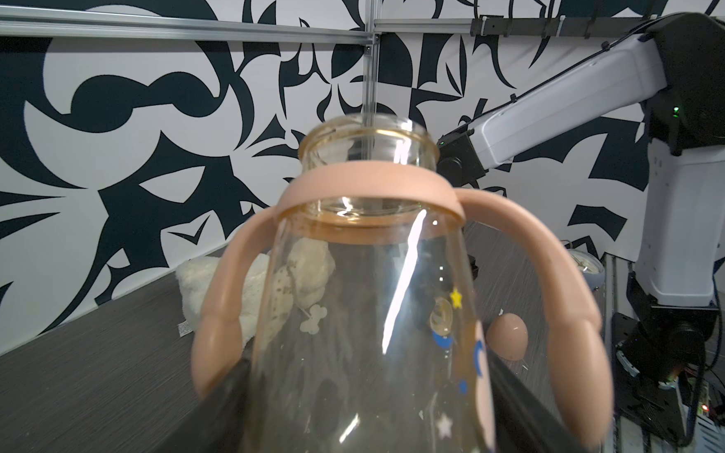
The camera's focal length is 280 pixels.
Q1. Now determine: point (46, 261) or point (118, 276), which is farther from the camera?
A1. point (118, 276)

Q2. Which is farther away in this picture, point (59, 268) or point (267, 119)?
A2. point (267, 119)

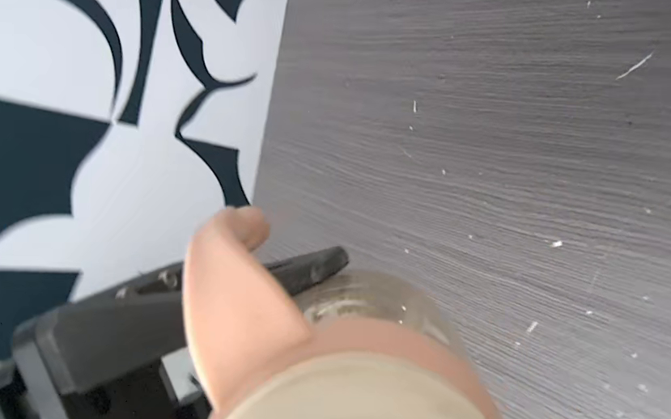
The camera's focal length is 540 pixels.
Q3. Now determine: point (541, 387) or point (171, 9), which is farther from the camera?
A3. point (171, 9)

Q4. Which is farther away in this picture, point (550, 283) or point (261, 128)?
A4. point (261, 128)

